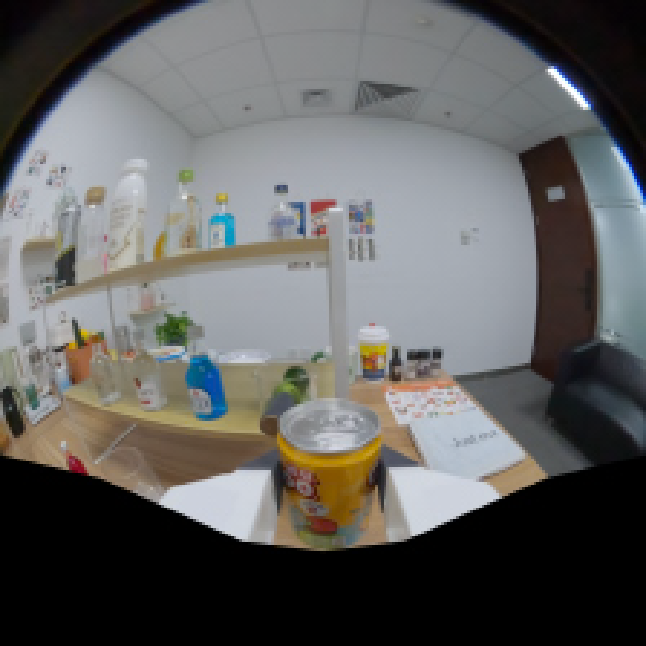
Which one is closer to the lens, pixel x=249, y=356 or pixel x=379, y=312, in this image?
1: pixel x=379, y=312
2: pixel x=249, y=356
2
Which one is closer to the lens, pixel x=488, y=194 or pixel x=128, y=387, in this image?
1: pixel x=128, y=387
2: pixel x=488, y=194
1
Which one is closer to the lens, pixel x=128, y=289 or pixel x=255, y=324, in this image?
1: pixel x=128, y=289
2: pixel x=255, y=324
1
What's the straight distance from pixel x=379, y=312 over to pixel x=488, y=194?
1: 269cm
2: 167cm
2
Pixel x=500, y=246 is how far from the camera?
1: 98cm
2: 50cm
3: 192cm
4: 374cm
3
